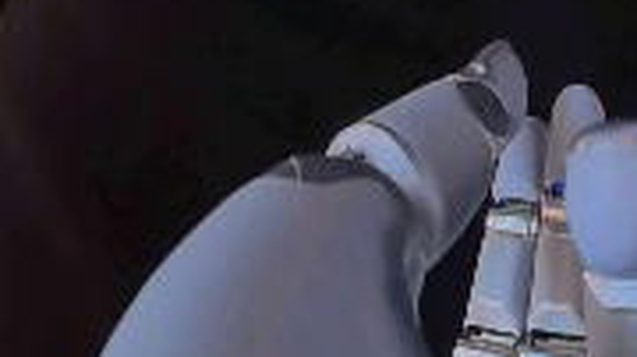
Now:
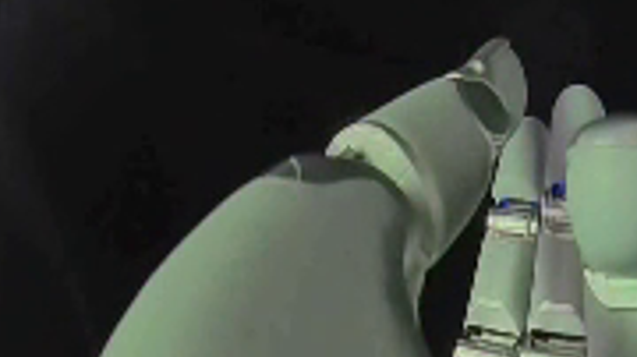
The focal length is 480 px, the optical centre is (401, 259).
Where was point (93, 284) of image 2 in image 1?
[108, 286]
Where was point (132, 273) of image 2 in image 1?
[147, 275]
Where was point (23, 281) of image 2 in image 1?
[37, 284]
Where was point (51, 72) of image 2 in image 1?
[62, 75]
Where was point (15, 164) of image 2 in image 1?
[28, 168]
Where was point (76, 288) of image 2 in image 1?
[90, 290]
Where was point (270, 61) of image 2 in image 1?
[283, 58]
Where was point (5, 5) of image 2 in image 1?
[15, 10]
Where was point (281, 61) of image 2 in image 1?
[294, 58]
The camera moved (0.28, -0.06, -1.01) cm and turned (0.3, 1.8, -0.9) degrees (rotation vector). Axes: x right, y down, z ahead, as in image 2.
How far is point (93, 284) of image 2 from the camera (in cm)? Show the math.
Match in image 1: (108, 286)
Lens distortion: too large to triangulate
Depth ≈ 66.8 cm
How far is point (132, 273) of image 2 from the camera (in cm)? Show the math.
Match in image 1: (147, 275)
Lens distortion: too large to triangulate
Depth ≈ 65.8 cm
